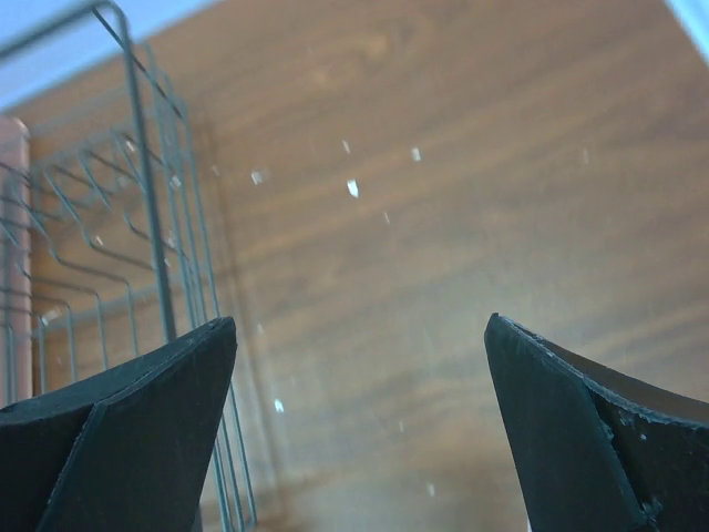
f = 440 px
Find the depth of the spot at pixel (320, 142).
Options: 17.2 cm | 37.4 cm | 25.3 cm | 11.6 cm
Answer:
37.4 cm
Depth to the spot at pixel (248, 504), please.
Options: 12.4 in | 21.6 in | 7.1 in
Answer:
12.4 in
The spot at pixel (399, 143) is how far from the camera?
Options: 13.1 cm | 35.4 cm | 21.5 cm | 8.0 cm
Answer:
35.4 cm
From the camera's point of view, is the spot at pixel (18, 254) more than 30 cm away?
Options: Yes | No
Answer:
Yes
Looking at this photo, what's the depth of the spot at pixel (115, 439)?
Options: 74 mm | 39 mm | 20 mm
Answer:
74 mm
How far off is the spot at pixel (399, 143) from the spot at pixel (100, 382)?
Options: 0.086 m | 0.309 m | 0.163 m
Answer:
0.309 m
